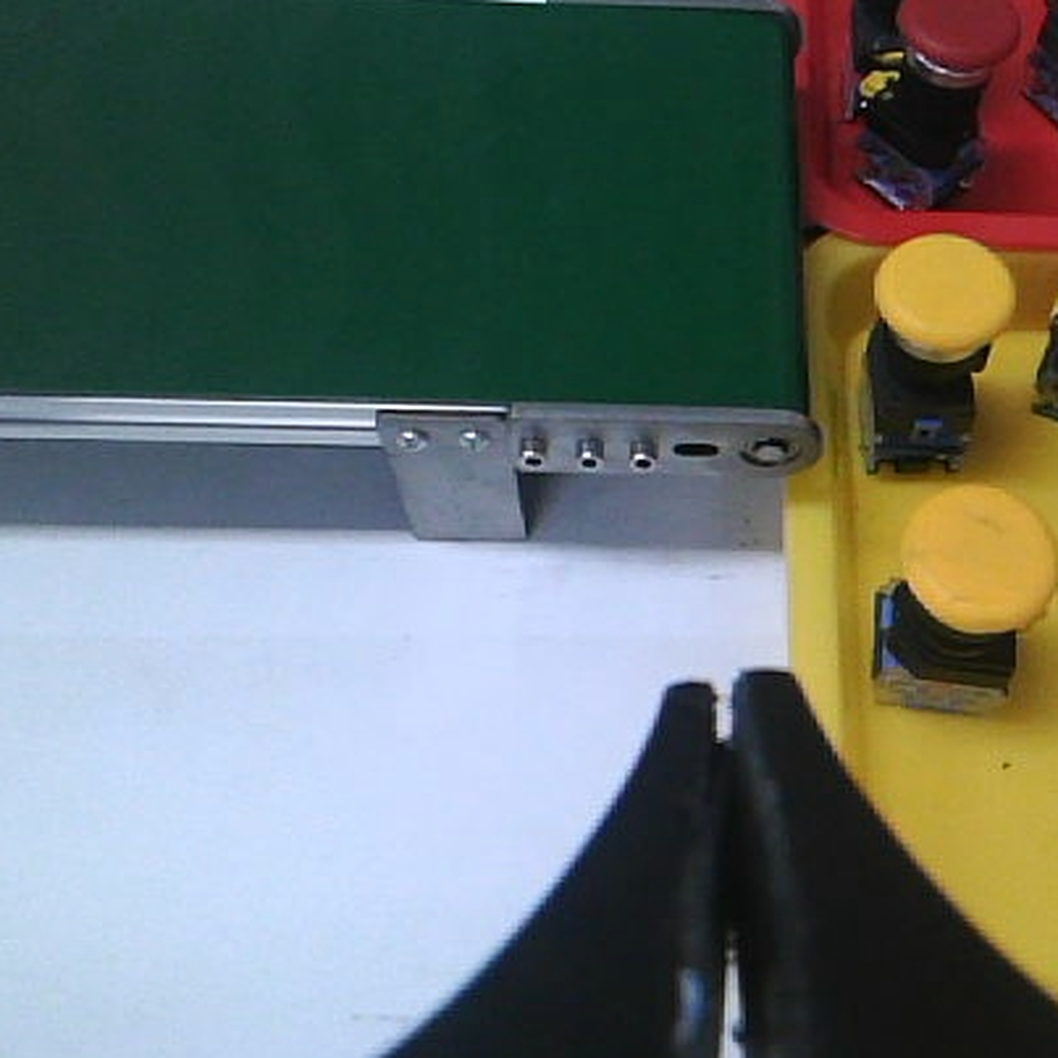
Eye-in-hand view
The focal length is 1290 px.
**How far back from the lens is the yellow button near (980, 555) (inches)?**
12.0 in

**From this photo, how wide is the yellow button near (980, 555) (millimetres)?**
36 mm

